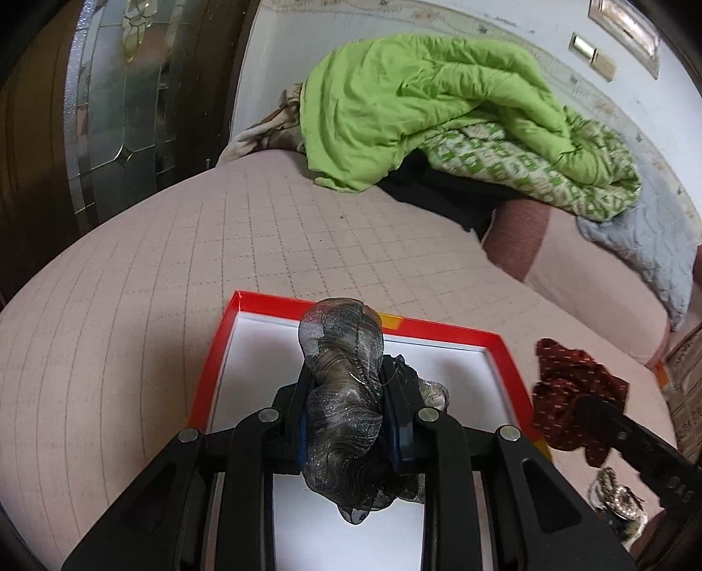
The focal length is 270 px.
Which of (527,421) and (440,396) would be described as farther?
(527,421)

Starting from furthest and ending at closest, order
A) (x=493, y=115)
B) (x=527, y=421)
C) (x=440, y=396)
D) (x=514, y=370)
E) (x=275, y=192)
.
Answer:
(x=493, y=115) → (x=275, y=192) → (x=514, y=370) → (x=527, y=421) → (x=440, y=396)

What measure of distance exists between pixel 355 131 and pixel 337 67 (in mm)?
206

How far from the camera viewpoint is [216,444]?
0.065 metres

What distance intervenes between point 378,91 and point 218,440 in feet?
1.779

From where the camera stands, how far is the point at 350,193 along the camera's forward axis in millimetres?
446

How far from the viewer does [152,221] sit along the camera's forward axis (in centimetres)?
27.1

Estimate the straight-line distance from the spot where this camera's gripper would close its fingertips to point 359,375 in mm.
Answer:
39

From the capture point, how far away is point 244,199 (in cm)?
35.7

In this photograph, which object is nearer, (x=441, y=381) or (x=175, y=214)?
(x=441, y=381)

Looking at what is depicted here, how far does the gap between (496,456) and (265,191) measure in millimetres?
426

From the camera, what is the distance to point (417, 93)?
0.394 meters

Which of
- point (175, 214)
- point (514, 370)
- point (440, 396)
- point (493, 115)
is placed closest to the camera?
point (440, 396)

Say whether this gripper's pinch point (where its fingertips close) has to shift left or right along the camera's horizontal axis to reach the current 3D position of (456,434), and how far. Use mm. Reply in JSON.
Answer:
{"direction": "right", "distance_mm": 31}

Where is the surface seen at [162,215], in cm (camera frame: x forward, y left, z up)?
(28.5, 24.8, 10.4)

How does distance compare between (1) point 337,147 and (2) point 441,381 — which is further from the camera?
(1) point 337,147

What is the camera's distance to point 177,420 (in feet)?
0.440

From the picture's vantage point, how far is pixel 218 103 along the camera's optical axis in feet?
2.057

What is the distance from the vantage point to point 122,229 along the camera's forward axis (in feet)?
0.800

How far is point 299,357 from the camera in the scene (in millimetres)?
195

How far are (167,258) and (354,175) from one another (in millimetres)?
321

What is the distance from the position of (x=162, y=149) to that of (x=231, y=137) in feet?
0.878

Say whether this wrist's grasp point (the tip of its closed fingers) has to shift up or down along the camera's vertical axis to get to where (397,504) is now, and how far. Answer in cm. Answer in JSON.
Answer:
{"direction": "down", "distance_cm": 9.6}

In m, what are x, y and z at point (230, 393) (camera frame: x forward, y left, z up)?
(0.158, 0.079, -0.066)

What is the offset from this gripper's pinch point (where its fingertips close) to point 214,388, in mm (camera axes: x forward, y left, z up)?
(19, 86, -25)

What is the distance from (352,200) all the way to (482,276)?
25.2 cm

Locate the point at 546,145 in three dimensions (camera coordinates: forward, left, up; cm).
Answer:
(37.9, -40.4, 30.5)
